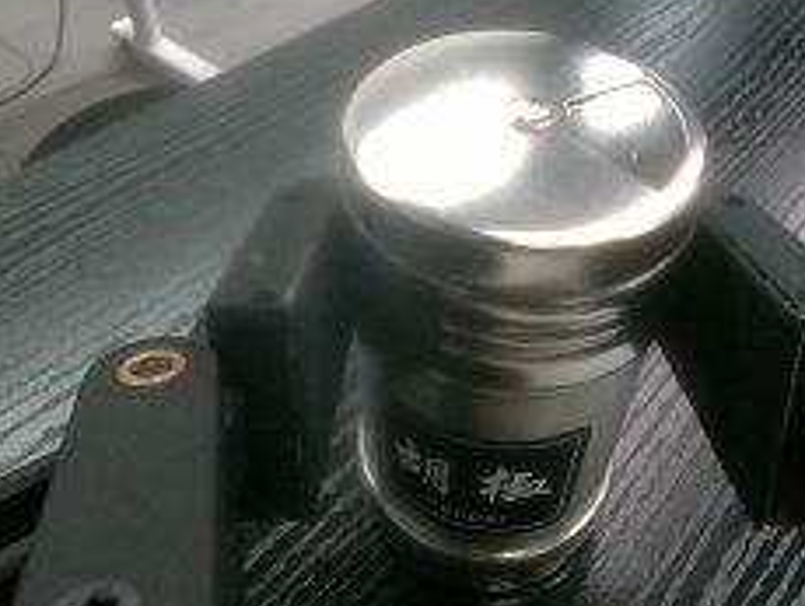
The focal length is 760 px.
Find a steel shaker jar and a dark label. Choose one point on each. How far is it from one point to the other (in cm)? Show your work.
Steel shaker jar: pixel (526, 145), depth ≈ 7.4 cm
Dark label: pixel (495, 488), depth ≈ 8.6 cm
Difference across the image ≈ 3.8 cm
Depth difference = 8.6 - 7.4 = 1.2 cm
Total distance = √(difference across the image² + depth difference²) = √(3.8² + 1.2²) = 4.0 cm
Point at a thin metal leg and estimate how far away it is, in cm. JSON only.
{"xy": [138, 29], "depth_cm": 171.0}
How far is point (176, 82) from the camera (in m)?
1.795
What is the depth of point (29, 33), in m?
1.959
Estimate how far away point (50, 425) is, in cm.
14.4
